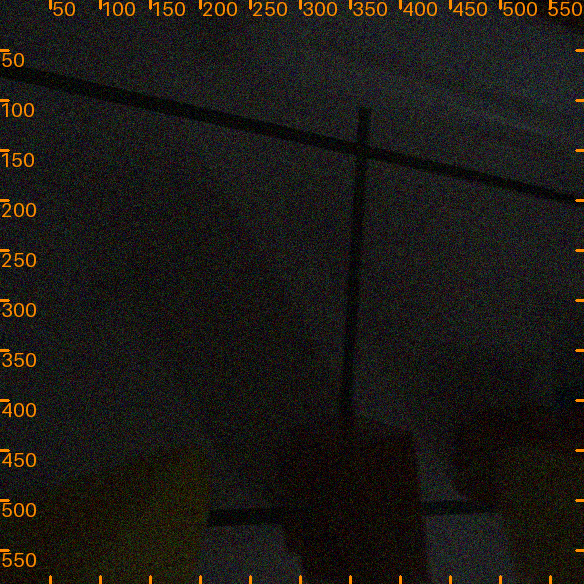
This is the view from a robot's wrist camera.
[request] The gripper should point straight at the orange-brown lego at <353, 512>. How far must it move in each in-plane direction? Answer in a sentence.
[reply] The in-plane displacement between the gripper axis and the orange-brown lego at <353, 512> amounts to 0.0cm right and 0.7cm down.
